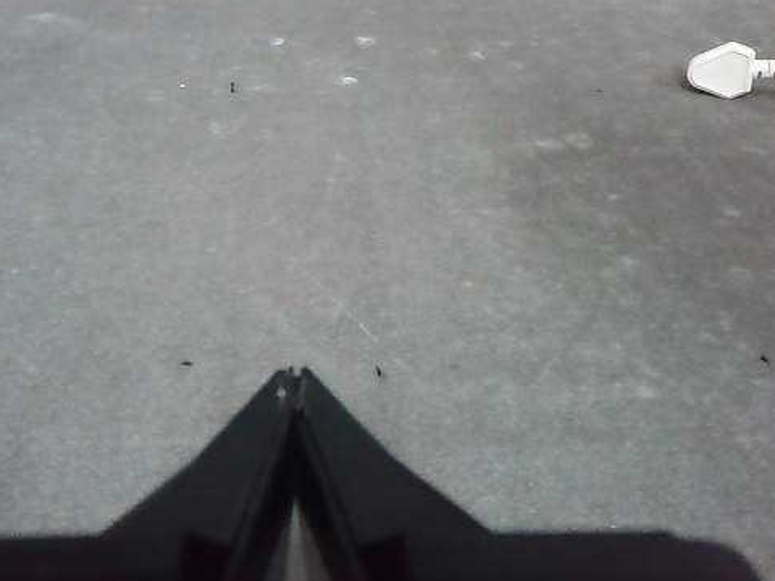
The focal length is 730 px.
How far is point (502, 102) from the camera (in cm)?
45.1
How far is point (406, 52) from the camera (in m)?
0.514
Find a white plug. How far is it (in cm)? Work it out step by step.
Position in the image: (730, 68)
Endpoints: (738, 42), (748, 92)
Apparent size = sqrt((748 - 738)^2 + (92 - 42)^2) = 51 px
True size: about 3.2 cm
Distance from the camera = focal length * true size / apparent size = 730 * 3.2 / 51 = 45.8 cm
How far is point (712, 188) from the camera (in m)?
0.374
